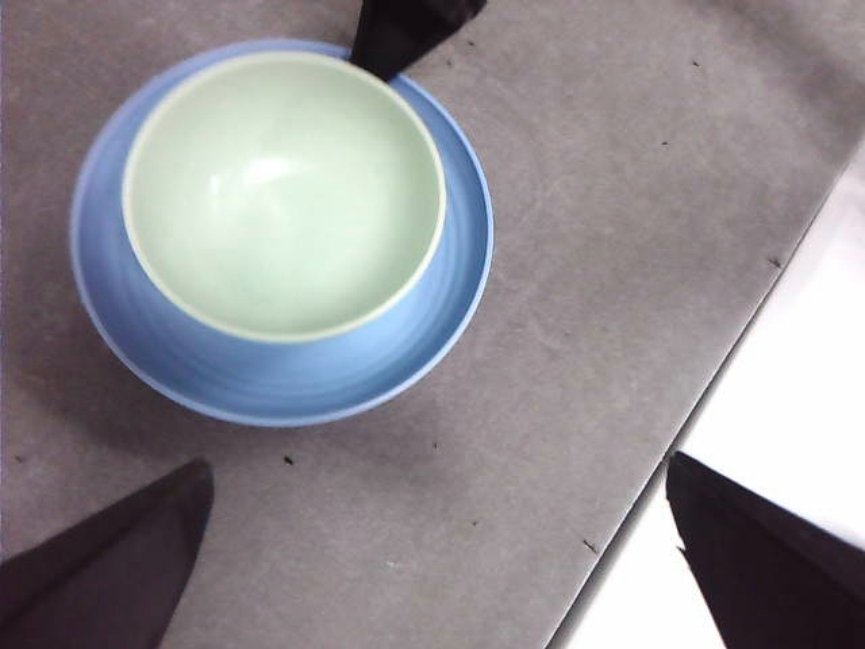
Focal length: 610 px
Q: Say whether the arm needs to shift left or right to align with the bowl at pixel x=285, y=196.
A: left
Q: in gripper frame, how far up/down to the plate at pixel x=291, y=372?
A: down 5.4cm
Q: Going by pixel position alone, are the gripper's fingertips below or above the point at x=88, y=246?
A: below
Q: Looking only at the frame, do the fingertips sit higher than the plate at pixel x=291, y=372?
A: no
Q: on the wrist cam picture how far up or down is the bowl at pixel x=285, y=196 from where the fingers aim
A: up 2.3cm
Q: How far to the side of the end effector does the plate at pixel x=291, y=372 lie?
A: left 7.4cm
